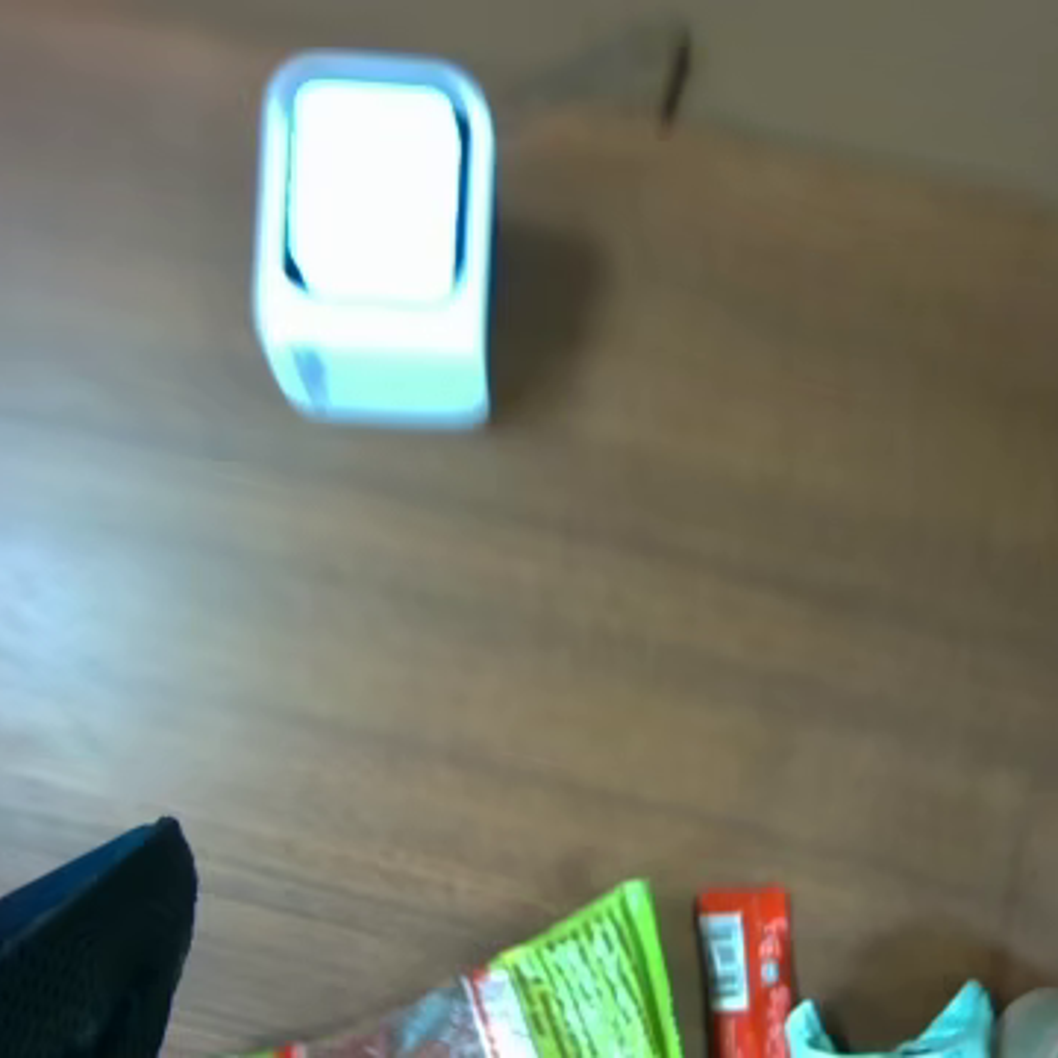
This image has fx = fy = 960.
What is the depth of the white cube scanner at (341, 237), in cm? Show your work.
Real size ≈ 9.0 cm
Opposite edges: (256, 235), (488, 243)
Size in pixels = √((488 - 256)² + (243 - 235)²) = 232 px
Depth = focal length × real size / size in pixels = 960 × 9.0 / 232 = 37.2 cm
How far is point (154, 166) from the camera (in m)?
0.457
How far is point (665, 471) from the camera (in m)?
0.425
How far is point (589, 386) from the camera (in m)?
0.435
